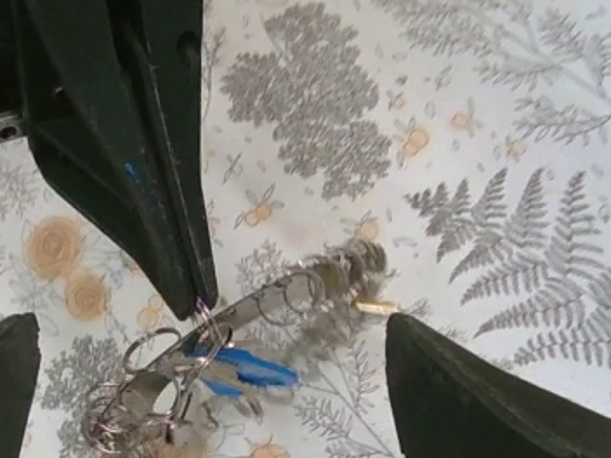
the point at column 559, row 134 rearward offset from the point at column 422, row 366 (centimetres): 26
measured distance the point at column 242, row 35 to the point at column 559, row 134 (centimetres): 19
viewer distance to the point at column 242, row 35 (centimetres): 43
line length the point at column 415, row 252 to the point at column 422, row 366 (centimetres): 25
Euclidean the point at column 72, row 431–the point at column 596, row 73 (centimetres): 35
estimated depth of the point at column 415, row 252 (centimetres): 38
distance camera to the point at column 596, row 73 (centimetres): 39
